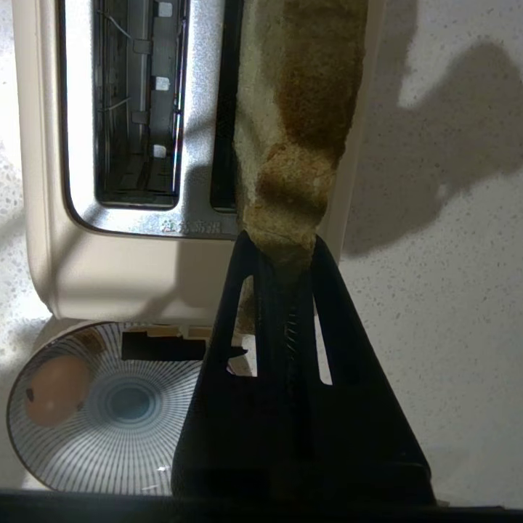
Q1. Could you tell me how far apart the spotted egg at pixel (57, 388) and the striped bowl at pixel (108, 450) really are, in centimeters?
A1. 7.9 cm

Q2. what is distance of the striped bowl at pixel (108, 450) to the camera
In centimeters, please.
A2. 37.8 cm

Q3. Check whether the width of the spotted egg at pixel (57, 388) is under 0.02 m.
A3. No

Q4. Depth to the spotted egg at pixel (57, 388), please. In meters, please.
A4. 0.337 m

